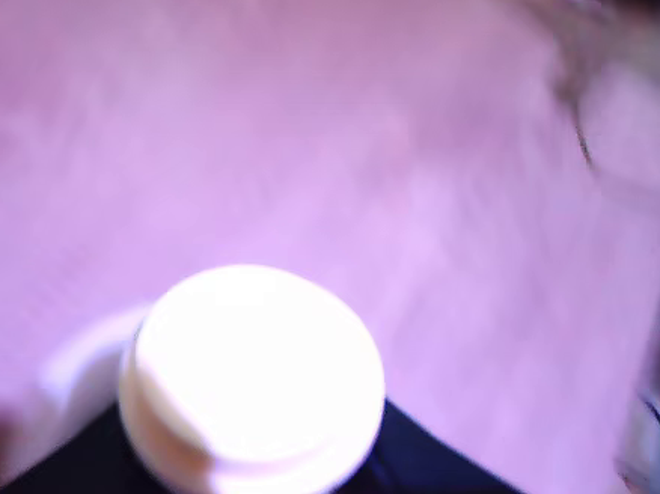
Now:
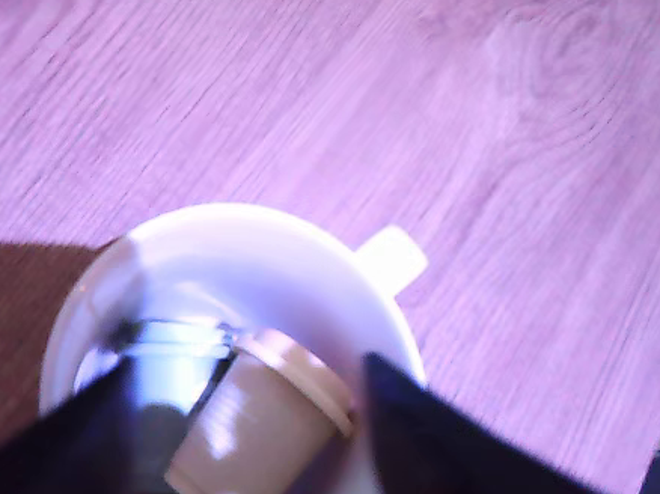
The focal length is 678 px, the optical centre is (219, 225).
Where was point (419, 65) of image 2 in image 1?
[360, 199]
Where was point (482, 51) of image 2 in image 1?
[412, 188]
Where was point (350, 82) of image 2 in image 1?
[302, 213]
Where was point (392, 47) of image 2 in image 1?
[336, 185]
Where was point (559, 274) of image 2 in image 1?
[496, 377]
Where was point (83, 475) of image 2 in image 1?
on the gripper
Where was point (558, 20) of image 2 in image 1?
[473, 162]
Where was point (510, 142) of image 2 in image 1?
[442, 262]
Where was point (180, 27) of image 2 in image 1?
[154, 170]
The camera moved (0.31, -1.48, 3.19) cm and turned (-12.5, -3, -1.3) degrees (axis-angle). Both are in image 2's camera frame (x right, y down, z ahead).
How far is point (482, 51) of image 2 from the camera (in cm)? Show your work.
Match in image 1: (412, 188)
Lens distortion: small
Without the rotation = (412, 188) rotated by (12.5, 3, 1.3) degrees = (462, 39)
Disparity in x = 462 − 482 = -20 px
Pixels from centre = 462 − 219 = 243 px
Depth = (focal length × move right − pixels from centre × move ahead) ÷ disparity = (678 × 0.31 − 243 × 3.19) ÷ (-20) = (210.18 − 775.17) ÷ (-20) = -564.99 ÷ (-20) = 28.2 cm
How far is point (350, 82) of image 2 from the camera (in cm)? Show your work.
Match in image 1: (302, 213)
Lens distortion: small
Without the rotation = (302, 213) rotated by (12.5, 3, 1.3) degrees = (343, 64)
Disparity in y = 64 − 82 = -18 px
Pixels from centre = 64 − 225 = -161 px
Depth = (focal length × move down − pixels from centre × move ahead) ÷ disparity = (678 × (-1.48) − (-161) × 3.19) ÷ (-18) = (-1003.44 − (-513.59)) ÷ (-18) = -489.85 ÷ (-18) = 27.2 cm
